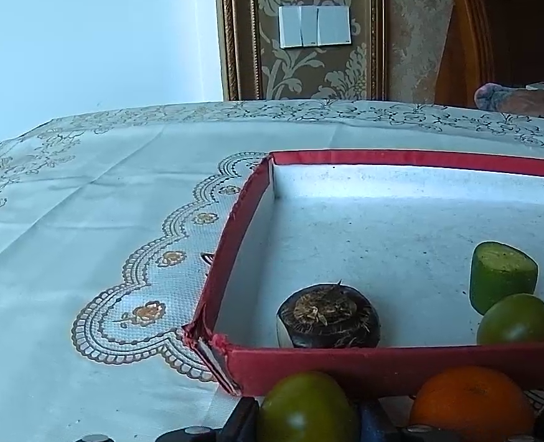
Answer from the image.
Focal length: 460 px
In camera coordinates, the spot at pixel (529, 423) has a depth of 5 in.
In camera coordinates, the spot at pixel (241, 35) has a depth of 34 in.
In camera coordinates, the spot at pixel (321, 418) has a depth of 5 in.
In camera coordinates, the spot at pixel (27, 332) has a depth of 9 in.
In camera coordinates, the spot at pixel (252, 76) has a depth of 36 in.
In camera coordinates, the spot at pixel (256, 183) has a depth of 11 in.
